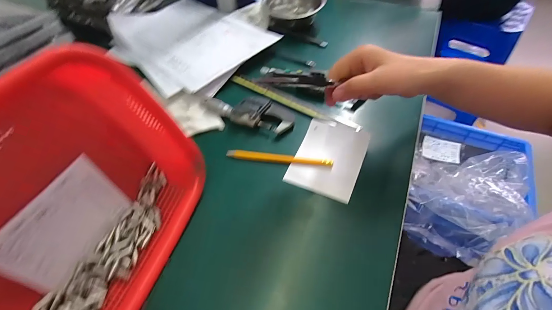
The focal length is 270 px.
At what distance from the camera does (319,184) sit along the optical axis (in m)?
0.352

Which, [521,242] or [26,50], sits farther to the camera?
[26,50]

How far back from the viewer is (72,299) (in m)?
0.271

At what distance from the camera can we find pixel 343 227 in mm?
368

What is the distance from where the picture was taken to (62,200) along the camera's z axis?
26.5 cm

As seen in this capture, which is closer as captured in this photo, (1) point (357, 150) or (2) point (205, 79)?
(1) point (357, 150)

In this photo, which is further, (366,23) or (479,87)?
(366,23)

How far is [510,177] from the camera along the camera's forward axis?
2.014 feet

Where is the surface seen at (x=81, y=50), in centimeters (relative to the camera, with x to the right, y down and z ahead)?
(-16.2, -8.7, 22.9)

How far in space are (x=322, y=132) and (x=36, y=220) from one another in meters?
0.334

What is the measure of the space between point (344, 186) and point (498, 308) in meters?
0.187

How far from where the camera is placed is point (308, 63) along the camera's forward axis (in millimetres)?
502

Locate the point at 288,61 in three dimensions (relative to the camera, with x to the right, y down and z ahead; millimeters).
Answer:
(25, -178, 513)

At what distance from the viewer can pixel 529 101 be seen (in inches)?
11.82

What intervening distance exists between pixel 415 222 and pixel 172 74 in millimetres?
613

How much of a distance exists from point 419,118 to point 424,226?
0.342m

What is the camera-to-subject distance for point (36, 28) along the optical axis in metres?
0.465

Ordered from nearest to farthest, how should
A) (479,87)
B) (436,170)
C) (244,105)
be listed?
(479,87) → (244,105) → (436,170)

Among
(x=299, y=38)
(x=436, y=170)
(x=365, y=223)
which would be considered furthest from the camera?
(x=436, y=170)

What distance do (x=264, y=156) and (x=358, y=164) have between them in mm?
129

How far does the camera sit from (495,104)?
1.016 ft

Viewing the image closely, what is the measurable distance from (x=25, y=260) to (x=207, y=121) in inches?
10.27

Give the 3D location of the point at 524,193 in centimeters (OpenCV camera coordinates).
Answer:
(53.0, 8.1, 56.0)
